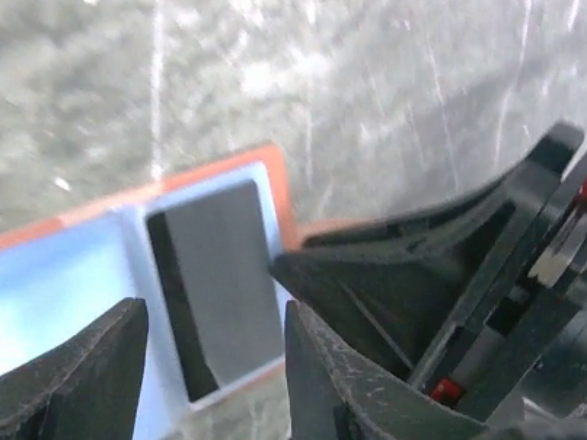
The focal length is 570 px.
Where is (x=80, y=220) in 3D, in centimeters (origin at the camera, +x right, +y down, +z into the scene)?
(-8.0, 0.0, 20.8)

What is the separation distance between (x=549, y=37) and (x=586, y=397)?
259 millimetres

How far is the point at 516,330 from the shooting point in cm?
17.2

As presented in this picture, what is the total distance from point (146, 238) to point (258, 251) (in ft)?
0.181

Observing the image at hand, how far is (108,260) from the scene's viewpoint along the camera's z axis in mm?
216

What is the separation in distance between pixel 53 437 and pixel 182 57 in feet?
0.576

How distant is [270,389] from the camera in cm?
27.6

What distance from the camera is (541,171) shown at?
16.8cm

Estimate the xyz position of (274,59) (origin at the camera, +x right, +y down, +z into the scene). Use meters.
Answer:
(-0.009, -0.069, 0.249)

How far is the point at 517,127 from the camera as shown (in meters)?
0.359

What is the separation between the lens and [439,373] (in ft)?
0.653

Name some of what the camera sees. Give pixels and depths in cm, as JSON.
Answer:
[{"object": "card", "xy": [219, 274], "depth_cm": 24.8}]

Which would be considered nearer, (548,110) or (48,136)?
(48,136)

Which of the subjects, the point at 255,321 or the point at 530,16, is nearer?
the point at 255,321

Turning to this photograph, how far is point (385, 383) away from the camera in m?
0.093

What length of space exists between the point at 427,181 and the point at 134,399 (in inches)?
8.79

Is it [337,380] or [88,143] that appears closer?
[337,380]

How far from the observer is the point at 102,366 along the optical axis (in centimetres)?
10.3
